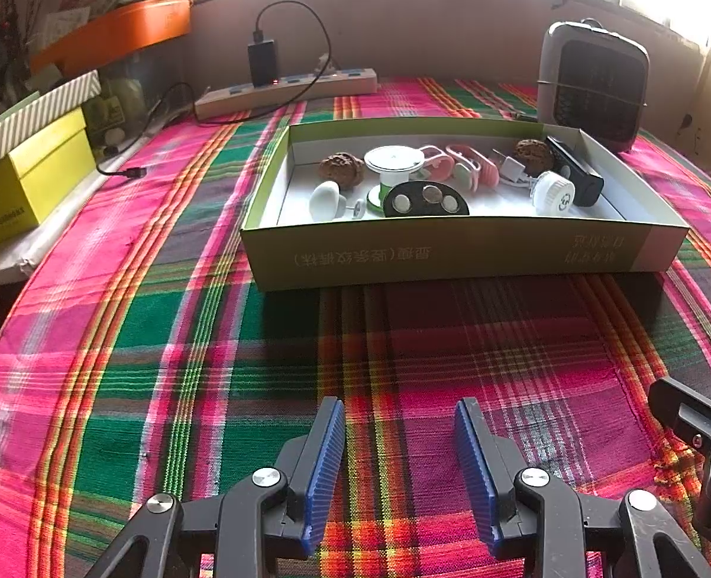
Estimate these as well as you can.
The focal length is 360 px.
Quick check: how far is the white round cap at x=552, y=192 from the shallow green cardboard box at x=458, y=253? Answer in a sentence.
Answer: The 3D distance between the white round cap at x=552, y=192 and the shallow green cardboard box at x=458, y=253 comes to 8.8cm.
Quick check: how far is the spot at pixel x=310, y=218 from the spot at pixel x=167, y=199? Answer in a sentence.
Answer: The 3D distance between the spot at pixel x=310, y=218 and the spot at pixel x=167, y=199 comes to 14.4cm.
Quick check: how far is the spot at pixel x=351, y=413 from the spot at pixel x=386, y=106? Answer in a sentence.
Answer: The 3D distance between the spot at pixel x=351, y=413 and the spot at pixel x=386, y=106 comes to 37.3cm.
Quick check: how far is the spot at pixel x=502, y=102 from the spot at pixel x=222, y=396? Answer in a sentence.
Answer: The 3D distance between the spot at pixel x=502, y=102 and the spot at pixel x=222, y=396 comes to 48.6cm.
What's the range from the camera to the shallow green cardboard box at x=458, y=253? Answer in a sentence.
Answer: In this image, the depth of the shallow green cardboard box at x=458, y=253 is roughly 15.9cm.
